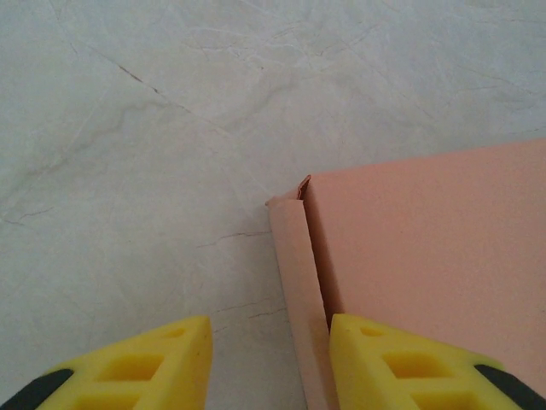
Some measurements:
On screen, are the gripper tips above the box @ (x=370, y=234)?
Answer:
No.
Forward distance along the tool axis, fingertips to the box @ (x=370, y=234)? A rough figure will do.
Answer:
About 2 centimetres.
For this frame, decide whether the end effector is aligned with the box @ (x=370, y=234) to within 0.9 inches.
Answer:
No
